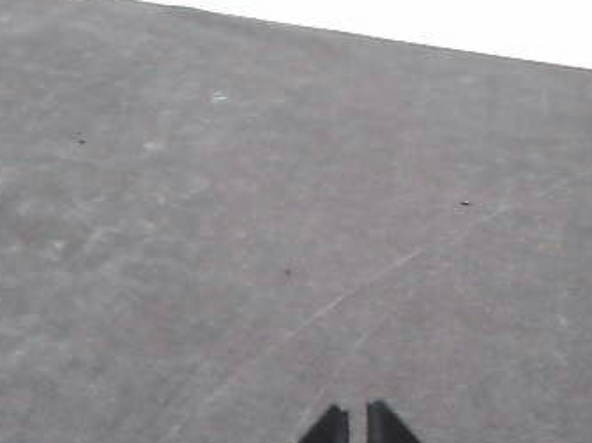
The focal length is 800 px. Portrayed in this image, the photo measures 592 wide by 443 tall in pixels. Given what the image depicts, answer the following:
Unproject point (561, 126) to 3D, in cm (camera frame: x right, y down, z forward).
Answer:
(19.3, -7.0, 57.2)

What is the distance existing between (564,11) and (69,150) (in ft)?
1.422

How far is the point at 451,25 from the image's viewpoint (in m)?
0.695

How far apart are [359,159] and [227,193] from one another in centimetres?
9.5

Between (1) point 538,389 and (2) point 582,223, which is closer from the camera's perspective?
(1) point 538,389

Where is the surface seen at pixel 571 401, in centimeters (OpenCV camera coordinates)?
(11.2, 7.3, 31.6)

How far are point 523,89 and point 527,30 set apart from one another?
0.266ft

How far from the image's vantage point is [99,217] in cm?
40.9

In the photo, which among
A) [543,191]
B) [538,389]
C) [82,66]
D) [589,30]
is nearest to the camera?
[538,389]

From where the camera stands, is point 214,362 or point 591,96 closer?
point 214,362

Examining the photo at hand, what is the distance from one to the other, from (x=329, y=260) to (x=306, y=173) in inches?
3.62

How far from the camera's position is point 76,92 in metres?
0.542

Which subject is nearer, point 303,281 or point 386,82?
point 303,281

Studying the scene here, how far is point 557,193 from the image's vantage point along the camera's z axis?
1.569ft

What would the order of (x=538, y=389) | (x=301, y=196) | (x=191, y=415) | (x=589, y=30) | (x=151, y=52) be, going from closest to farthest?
1. (x=191, y=415)
2. (x=538, y=389)
3. (x=301, y=196)
4. (x=151, y=52)
5. (x=589, y=30)

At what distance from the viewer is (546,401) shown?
315 millimetres

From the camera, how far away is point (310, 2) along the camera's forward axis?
2.326 feet

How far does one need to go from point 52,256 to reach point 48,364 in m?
0.076

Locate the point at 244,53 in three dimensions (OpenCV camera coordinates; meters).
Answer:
(-0.040, -0.133, 0.640)

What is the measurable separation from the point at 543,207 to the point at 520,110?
0.508 feet

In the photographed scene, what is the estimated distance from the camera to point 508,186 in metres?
0.480

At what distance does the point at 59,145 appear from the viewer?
0.475 meters

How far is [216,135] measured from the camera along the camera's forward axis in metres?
0.506
